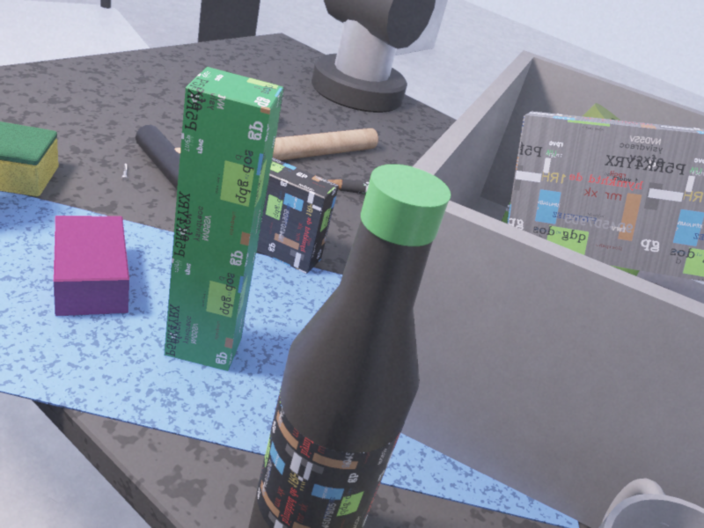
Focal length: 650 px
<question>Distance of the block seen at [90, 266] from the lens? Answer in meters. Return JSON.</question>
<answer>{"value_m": 0.463}</answer>
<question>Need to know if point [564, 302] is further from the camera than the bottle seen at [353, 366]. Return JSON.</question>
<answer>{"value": true}</answer>
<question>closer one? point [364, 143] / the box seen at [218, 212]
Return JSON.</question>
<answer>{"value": "box seen at [218, 212]"}</answer>
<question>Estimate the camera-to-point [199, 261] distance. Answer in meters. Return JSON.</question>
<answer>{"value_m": 0.407}</answer>
